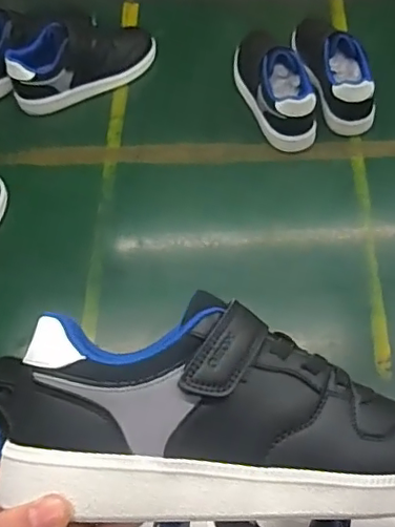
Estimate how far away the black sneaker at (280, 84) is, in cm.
84.7
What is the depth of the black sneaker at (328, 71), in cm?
87.2
